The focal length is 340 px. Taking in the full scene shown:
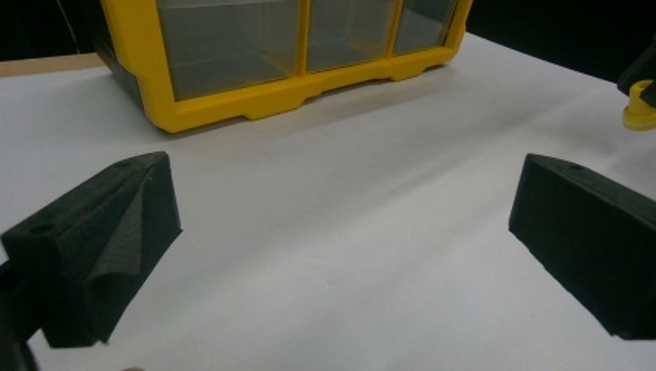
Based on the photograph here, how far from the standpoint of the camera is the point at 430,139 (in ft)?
1.000

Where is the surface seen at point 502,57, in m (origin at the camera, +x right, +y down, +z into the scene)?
(0.272, -0.200, 0.522)

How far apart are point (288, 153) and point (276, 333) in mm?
143

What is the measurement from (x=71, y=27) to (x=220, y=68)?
4.808ft

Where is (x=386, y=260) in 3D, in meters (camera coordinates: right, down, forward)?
(0.033, 0.042, 0.191)

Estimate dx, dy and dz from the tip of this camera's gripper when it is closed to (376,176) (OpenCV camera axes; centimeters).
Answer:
(3.1, -0.2, 14.4)

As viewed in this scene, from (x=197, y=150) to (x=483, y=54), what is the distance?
475 mm

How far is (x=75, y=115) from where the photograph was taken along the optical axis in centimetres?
26.6

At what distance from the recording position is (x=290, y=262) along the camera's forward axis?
18.2 centimetres

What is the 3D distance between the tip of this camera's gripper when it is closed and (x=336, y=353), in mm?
88

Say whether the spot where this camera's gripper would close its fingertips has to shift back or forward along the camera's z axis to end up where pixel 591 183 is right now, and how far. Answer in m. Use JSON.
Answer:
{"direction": "back", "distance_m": 0.037}

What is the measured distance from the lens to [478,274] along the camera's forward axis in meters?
0.191

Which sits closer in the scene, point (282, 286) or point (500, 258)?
point (282, 286)

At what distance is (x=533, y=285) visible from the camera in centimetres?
18.9

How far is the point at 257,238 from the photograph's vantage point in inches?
7.57

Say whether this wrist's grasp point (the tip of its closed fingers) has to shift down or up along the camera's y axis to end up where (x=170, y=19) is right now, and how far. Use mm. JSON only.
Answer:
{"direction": "up", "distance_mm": 102}

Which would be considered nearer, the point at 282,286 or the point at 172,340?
the point at 172,340

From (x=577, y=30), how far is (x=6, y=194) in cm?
114.7

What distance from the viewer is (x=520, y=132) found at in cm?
33.7

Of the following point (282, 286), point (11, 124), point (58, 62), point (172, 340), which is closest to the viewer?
point (172, 340)

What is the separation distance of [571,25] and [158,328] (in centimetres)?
112.7

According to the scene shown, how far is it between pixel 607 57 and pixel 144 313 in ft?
3.591

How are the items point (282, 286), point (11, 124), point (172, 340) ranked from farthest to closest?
point (11, 124)
point (282, 286)
point (172, 340)

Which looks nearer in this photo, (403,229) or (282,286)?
(282,286)

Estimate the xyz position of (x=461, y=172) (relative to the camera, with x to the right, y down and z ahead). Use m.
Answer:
(0.107, -0.011, 0.270)

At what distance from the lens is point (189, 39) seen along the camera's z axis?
0.229 m

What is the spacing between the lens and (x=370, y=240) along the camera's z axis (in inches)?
7.93
